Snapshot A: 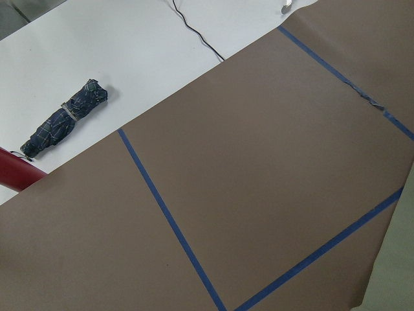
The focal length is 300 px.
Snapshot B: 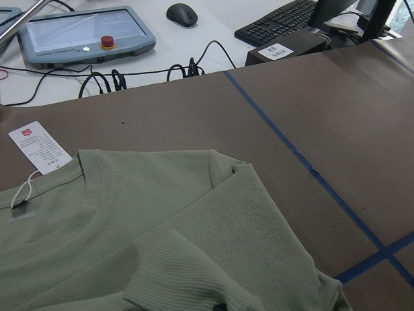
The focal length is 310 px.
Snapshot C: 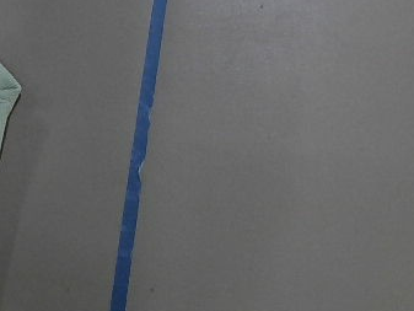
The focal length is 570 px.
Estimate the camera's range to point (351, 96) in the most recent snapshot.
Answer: About 0.408 m
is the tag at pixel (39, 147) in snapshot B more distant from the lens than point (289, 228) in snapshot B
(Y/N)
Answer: Y
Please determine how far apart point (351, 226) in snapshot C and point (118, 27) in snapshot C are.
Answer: About 0.215 m
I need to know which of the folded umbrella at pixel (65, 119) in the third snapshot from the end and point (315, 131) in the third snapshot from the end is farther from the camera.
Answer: The folded umbrella at pixel (65, 119) in the third snapshot from the end
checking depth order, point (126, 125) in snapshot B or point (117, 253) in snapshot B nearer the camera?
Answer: Point (117, 253) in snapshot B
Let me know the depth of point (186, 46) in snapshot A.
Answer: About 0.819 m
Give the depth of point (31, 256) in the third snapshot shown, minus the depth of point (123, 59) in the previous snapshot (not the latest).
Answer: -0.383 m
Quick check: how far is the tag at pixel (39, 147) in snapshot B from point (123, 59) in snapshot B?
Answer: About 0.416 m
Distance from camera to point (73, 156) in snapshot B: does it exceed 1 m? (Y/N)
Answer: N
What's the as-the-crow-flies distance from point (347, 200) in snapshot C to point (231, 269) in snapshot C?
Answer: About 0.092 m
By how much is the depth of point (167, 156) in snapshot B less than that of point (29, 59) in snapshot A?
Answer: 0.504 m
